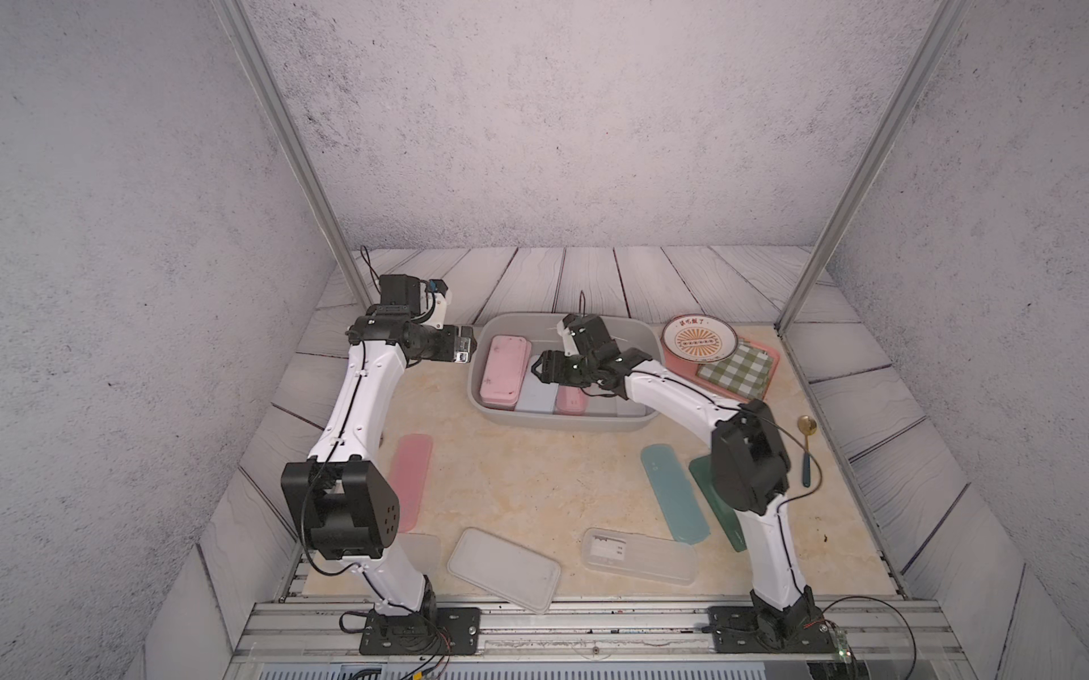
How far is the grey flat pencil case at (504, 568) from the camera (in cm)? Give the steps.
Edges: (453, 546), (556, 589)
Actual size ≈ 20.9 cm
Size in the image = √((556 - 453)² + (589 - 546)²) = 112 px
Focal length ≈ 430 px
Distance from the camera = focal length · actual size / size in the image = 430 · 20.9 / 112 = 80.2 cm
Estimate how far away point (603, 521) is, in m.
0.875
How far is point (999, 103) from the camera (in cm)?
65.3
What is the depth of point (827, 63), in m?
0.787
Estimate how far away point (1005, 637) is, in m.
0.655
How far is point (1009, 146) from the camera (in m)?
0.638
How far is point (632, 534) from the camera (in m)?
0.852
